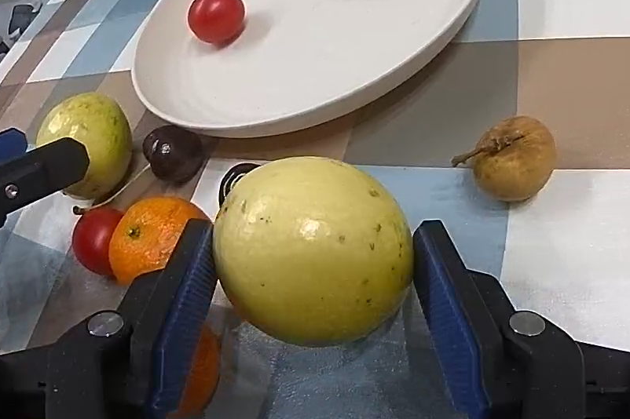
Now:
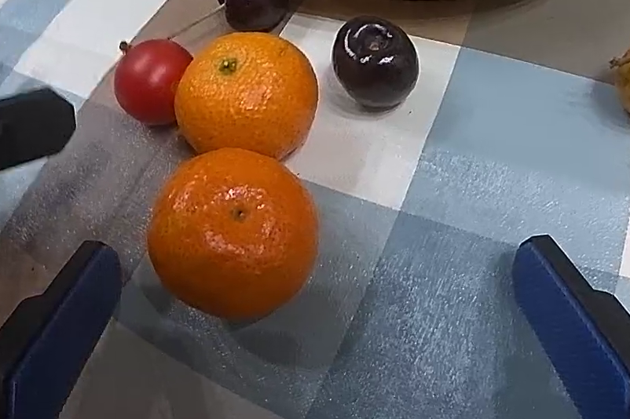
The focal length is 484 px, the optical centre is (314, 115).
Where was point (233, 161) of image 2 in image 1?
hidden
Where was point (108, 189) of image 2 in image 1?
hidden
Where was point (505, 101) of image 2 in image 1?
hidden
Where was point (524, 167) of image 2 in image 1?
hidden
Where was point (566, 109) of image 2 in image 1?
[435, 205]
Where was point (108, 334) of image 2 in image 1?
out of view
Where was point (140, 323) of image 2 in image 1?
out of view
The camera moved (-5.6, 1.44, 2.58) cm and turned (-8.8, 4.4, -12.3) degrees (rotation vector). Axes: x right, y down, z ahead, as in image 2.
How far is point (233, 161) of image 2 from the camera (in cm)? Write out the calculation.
Match in image 1: hidden, so can't triangulate
Depth: about 11.2 cm
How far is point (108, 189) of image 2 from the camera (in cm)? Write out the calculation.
Match in image 1: hidden, so can't triangulate
Depth: about 15.5 cm
